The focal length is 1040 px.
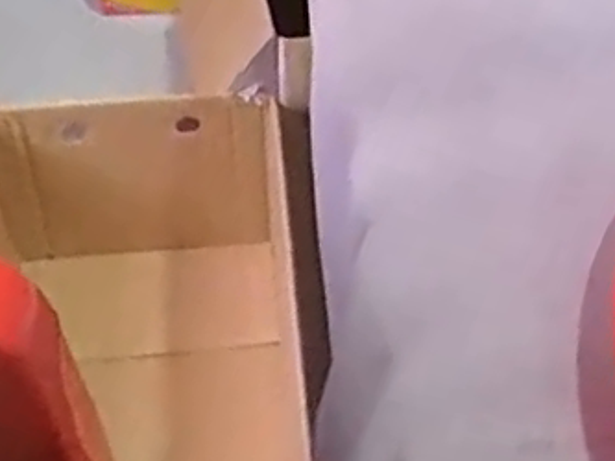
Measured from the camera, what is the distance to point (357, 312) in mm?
297

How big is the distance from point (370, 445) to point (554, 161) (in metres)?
0.117

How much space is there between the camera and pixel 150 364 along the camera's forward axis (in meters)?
0.900

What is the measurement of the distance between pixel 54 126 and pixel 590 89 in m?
0.575

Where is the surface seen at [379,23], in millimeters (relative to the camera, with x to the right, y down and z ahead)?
(28, -81, 399)

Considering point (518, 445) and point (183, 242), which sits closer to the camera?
point (518, 445)

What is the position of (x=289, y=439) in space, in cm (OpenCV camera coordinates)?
(-1.5, 17.6, 89.4)

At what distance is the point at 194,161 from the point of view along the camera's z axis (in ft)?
2.921

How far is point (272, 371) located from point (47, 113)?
28.5cm

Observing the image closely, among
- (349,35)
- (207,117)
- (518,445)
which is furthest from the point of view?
(207,117)

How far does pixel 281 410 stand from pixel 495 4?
56.6 centimetres

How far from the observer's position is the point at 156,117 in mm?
854

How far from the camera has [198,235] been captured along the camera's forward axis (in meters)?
0.959

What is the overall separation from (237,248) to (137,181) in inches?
4.43

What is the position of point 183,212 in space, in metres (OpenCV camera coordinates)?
(-0.110, -0.016, 0.938)

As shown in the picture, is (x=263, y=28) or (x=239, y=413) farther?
(x=263, y=28)

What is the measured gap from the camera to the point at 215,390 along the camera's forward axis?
2.940 ft

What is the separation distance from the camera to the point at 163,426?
2.918 ft

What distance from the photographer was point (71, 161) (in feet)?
2.937

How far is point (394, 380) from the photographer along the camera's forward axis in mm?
281

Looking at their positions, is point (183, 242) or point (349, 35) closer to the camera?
point (349, 35)

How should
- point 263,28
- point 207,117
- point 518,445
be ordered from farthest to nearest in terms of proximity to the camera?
point 263,28 → point 207,117 → point 518,445
